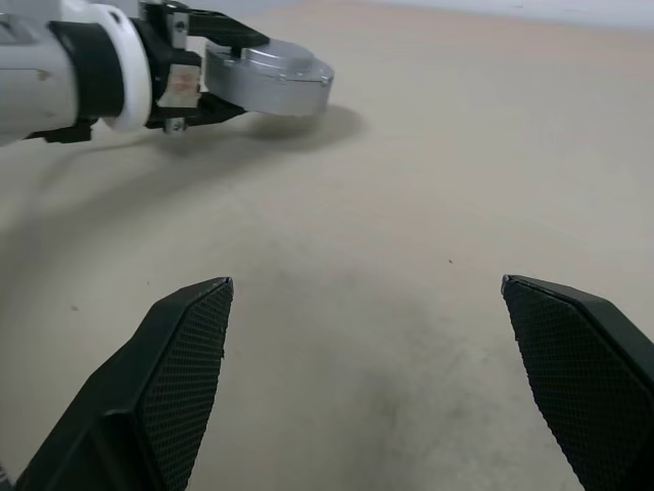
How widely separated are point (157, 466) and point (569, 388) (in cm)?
7.4

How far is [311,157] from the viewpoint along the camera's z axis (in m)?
0.27

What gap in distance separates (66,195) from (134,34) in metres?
0.11

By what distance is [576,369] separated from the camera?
0.07m

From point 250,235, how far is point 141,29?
5.15 inches

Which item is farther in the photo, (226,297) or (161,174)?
(161,174)

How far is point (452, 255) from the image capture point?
0.649 ft

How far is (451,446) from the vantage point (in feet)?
0.44

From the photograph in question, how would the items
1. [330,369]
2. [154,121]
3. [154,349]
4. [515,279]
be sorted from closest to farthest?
[154,349] → [515,279] → [330,369] → [154,121]

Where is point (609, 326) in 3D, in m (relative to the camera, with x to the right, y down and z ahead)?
(0.050, 0.014, 0.069)

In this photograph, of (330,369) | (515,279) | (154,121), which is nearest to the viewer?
(515,279)

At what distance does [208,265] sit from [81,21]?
150mm

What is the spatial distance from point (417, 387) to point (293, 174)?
0.511 ft

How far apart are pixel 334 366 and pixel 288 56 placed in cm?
19.2

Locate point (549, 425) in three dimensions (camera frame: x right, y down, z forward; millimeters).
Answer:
(47, 37, 82)

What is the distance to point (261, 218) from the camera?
0.757 feet

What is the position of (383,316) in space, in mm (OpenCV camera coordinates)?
(27, 31, 175)

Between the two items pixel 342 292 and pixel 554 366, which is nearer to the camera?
pixel 554 366

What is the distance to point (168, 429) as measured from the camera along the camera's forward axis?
0.06 m

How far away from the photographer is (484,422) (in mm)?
139

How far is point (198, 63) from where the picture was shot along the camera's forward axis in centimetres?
23.4

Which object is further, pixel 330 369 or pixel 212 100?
pixel 212 100

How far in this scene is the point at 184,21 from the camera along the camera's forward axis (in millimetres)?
225
